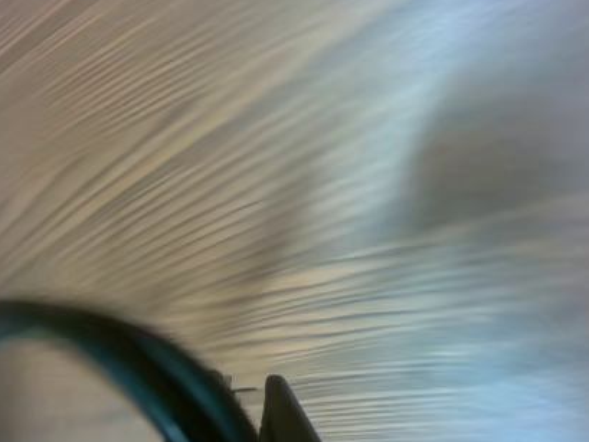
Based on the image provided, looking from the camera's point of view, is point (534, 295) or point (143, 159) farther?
point (143, 159)

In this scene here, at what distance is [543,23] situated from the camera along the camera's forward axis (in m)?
0.219

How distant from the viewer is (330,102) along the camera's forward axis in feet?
0.843

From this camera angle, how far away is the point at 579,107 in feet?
0.727

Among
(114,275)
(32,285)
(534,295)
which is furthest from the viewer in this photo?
(32,285)

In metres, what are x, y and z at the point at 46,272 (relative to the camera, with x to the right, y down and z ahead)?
(-0.198, 0.041, 0.357)

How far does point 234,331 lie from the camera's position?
310 millimetres

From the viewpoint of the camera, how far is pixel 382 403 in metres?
0.287

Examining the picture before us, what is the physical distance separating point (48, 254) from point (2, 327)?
3.98 inches

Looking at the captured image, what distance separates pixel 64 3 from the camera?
11.73 inches

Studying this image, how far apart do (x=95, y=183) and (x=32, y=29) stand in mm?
115

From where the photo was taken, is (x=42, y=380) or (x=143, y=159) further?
(x=42, y=380)

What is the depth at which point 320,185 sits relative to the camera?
0.269 m

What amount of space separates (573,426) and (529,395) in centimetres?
2.6

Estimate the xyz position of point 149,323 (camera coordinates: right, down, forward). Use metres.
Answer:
(-0.107, 0.075, 0.333)

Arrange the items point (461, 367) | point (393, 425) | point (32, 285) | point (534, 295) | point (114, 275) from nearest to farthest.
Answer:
point (534, 295) < point (461, 367) < point (393, 425) < point (114, 275) < point (32, 285)

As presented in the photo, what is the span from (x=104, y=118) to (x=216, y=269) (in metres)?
0.127

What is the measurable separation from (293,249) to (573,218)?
14.4cm

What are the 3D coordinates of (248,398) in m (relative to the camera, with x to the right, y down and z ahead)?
(-0.008, 0.031, 0.080)

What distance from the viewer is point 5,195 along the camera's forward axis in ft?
1.161

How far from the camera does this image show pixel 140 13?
11.10 inches

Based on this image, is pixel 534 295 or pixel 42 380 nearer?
pixel 534 295

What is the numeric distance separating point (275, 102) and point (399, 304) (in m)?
0.134
